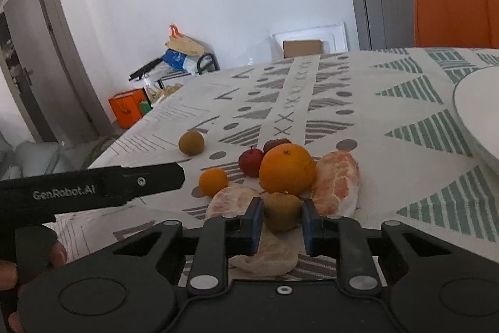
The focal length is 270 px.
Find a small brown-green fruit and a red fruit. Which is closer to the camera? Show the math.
Small brown-green fruit: pixel (282, 211), depth ≈ 12.8 cm
Red fruit: pixel (251, 162), depth ≈ 21.7 cm
Depths: 12.8 < 21.7
Closer to the camera: small brown-green fruit
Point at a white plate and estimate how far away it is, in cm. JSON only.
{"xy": [495, 103], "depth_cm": 19.4}
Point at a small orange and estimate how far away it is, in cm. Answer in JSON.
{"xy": [213, 181], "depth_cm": 20.8}
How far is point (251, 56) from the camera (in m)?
1.572
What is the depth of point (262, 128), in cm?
28.3
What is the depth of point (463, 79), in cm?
20.4
